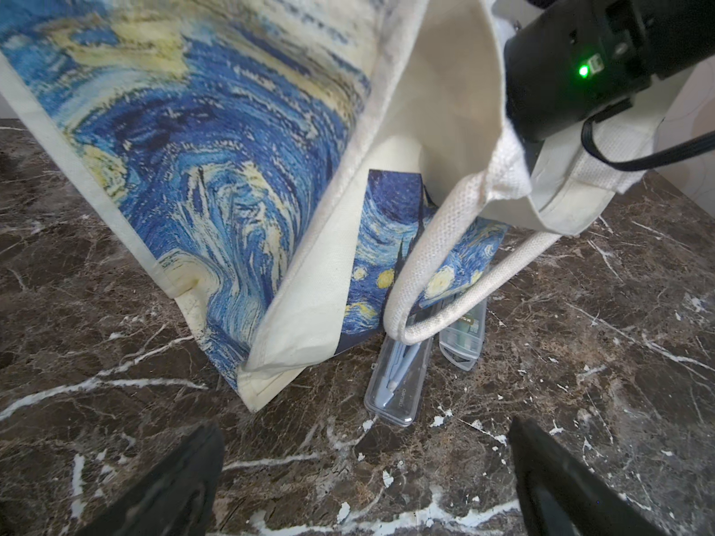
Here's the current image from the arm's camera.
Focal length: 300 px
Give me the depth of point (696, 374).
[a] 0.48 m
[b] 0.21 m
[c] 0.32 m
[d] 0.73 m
c
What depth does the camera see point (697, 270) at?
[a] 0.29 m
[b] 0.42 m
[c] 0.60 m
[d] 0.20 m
b
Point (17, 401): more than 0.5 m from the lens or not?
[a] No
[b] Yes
a
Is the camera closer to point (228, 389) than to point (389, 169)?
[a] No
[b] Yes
a
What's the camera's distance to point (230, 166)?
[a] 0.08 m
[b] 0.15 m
b
